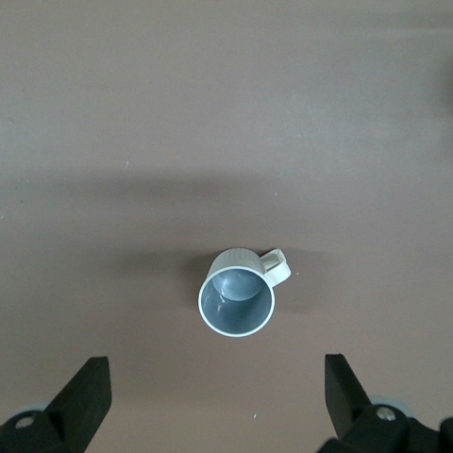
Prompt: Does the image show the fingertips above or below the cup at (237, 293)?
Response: below

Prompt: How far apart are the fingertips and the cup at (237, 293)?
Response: roughly 329 mm

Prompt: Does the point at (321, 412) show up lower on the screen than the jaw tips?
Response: yes

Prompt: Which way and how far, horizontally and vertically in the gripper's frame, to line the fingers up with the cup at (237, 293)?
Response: right: 6 mm, then down: 65 mm

